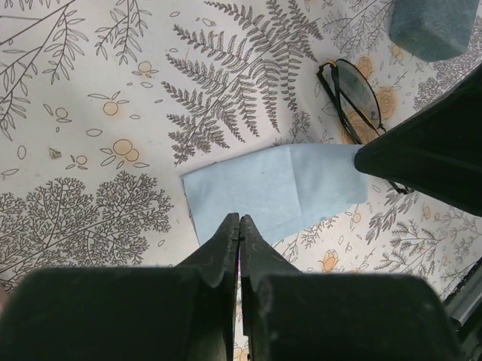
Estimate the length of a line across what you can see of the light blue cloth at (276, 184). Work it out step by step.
Actual size ≈ 7.2 cm
Edges: (267, 150), (291, 234)
Apparent size = sqrt((291 - 267)^2 + (234 - 150)^2) = 87 px
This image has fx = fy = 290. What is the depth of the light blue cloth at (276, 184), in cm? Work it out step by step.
Distance from the camera = focal length * actual size / apparent size = 290 * 7.2 / 87 = 24.0 cm
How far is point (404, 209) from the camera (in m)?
0.295
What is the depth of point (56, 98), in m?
0.166
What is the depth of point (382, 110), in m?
0.270
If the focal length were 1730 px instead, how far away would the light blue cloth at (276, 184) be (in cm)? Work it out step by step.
Distance from the camera = focal length * actual size / apparent size = 1730 * 7.2 / 87 = 143.2 cm
